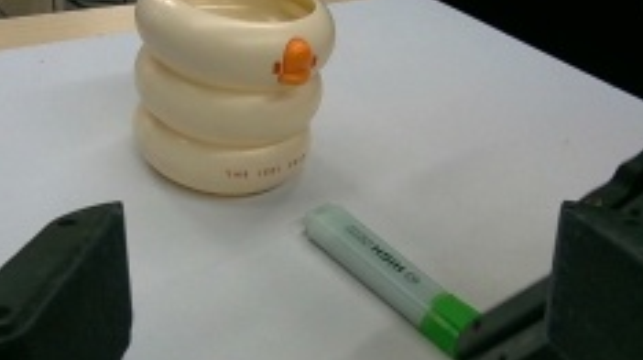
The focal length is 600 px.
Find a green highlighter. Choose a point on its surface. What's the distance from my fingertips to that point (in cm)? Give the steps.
Where the fingertips would meet: pixel (344, 234), depth: about 11.4 cm
Green highlighter: pixel (391, 276), depth: about 28.4 cm
Ahead = object depth - fingertip depth = 28.4 - 11.4 = 17.0 cm
Right of the fingertips: about 3.7 cm
Down from the fingertips: about 3.1 cm
Total distance = sqrt(ahead^2 + right^2 + down^2) = sqrt(17.0^2 + 3.7^2 + 3.1^2) = 17.7 cm
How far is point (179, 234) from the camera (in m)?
0.30
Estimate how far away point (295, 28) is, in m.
0.28
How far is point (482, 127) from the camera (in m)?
0.46
